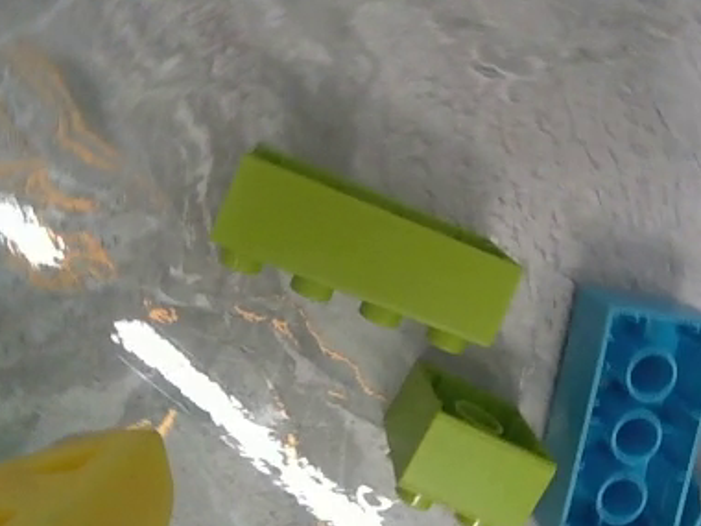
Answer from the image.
Would turning the camera right swing it away from or toward the blue brick @ (641, 358)?
toward

A crop window is centered on the blue brick @ (641, 358). To re-center it on the lime green brick @ (463, 451), which way should it slide, right or left?
left

Which side of the image has the lime green brick @ (463, 451) in it, right or left?
right

